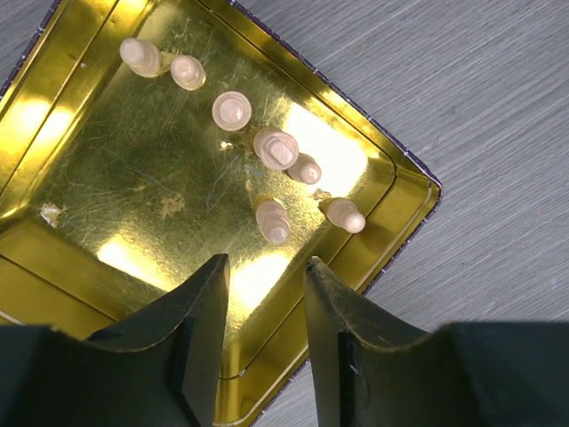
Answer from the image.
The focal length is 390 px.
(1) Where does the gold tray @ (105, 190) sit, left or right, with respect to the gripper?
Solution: Left.
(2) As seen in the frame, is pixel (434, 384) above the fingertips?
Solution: No.
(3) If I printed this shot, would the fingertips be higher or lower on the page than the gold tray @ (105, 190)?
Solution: Lower.
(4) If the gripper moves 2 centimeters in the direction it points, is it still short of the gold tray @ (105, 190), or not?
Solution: Yes.
